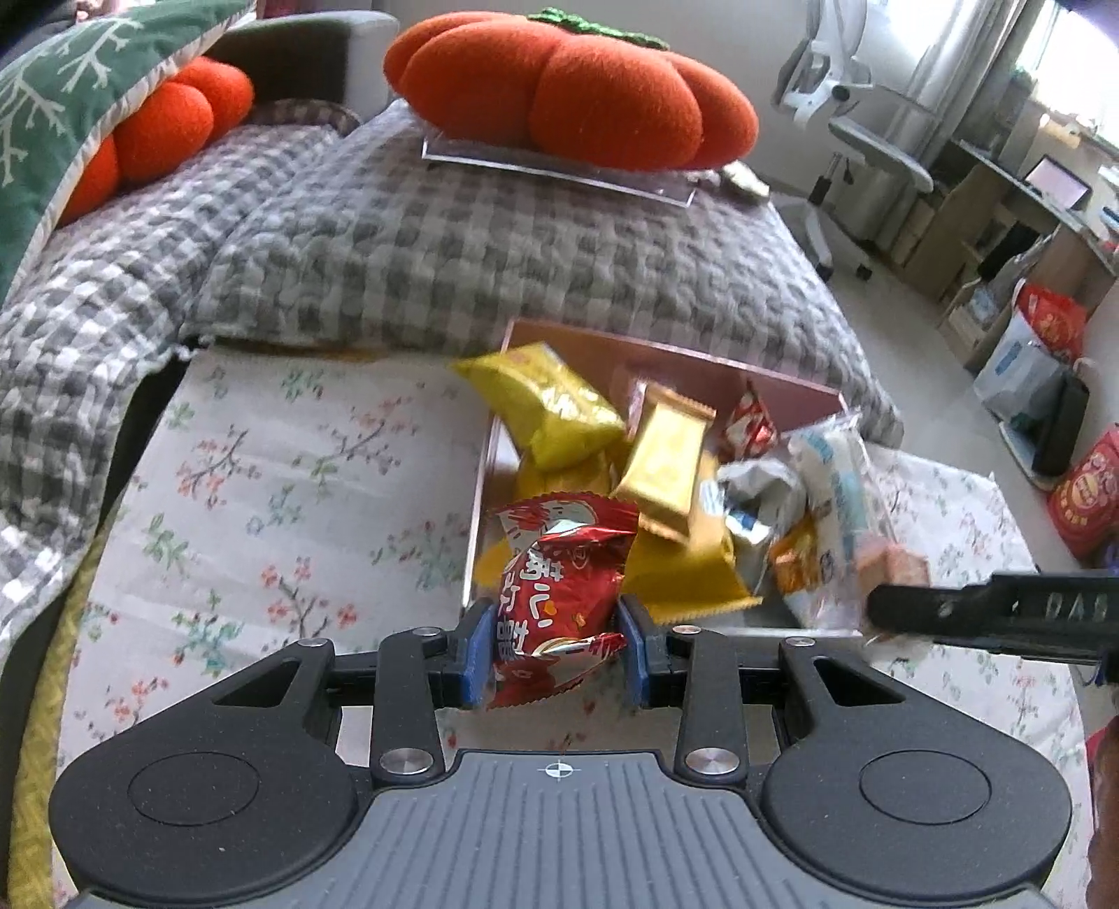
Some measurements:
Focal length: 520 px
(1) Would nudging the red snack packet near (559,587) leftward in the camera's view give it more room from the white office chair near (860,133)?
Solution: yes
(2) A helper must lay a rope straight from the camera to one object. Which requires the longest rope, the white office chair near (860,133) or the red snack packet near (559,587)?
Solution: the white office chair
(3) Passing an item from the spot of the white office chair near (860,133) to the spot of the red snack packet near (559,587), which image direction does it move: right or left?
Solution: left
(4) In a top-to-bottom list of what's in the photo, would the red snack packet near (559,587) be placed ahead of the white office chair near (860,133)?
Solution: no
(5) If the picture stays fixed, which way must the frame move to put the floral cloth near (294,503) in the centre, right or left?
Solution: left
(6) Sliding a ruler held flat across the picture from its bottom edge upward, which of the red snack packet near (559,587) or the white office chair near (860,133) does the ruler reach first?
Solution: the red snack packet
